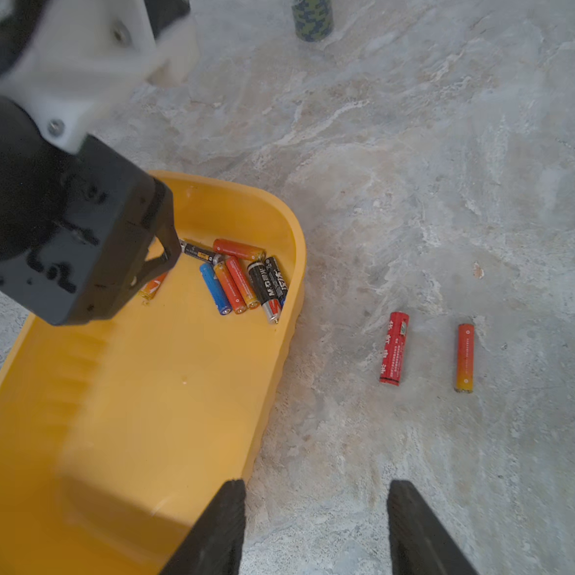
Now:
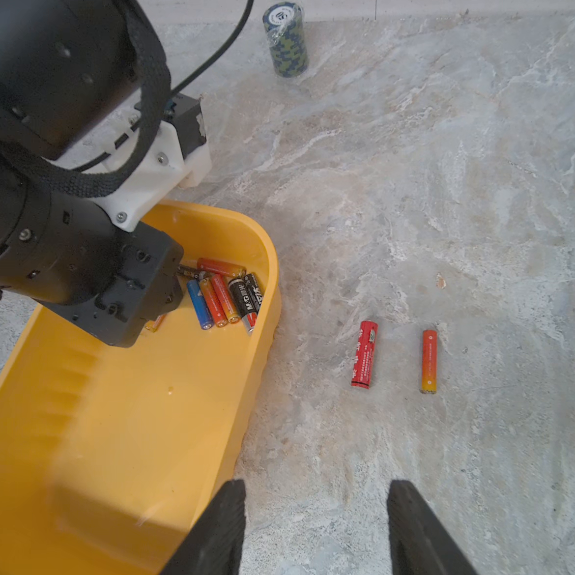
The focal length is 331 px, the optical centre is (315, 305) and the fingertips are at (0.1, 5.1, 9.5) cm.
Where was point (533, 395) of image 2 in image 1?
out of view
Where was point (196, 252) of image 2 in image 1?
[212, 232]
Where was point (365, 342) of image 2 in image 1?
[395, 335]
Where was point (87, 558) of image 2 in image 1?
[98, 552]
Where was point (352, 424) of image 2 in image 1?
[379, 422]
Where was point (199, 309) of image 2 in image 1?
[215, 294]
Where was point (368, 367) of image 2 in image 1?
[399, 362]
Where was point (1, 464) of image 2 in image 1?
[8, 454]
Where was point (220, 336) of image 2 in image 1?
[239, 323]
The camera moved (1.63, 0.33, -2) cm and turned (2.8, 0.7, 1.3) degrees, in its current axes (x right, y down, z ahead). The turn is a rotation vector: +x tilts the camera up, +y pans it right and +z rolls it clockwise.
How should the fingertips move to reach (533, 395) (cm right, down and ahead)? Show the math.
In image 1: out of view, so can't triangulate
Estimated depth ≈ 23.5 cm
Right of the camera ≈ 15.6 cm
Down from the camera ≈ 6.0 cm
From the fingertips = (right, down, depth) − fingertips = (15.6, 6.0, 23.5) − (0.1, 5.1, 9.5) = (15.5, 0.9, 14.0) cm
Between the fingers? no
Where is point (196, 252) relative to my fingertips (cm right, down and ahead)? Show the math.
In image 1: (212, 232)
Lens distortion: small
With the camera's turn undone = (212, 232) rotated by (-2.8, -0.7, -1.3) degrees = (207, 251)
Disparity in x = 207 − 196 = 11 px
Pixels from centre = 207 − 315 = -108 px
Depth = (focal length × move right − pixels from centre × move ahead) ÷ disparity = (331 × 1.63 − (-108) × (-2)) ÷ 11 = (539.53 − 216) ÷ 11 = 323.53 ÷ 11 = 29.4 cm
Right of the camera ≈ -10.6 cm
Down from the camera ≈ -4.4 cm
From the fingertips = (right, down, depth) − fingertips = (-10.6, -4.4, 29.4) − (0.1, 5.1, 9.5) = (-10.7, -9.5, 19.9) cm
Between the fingers? no
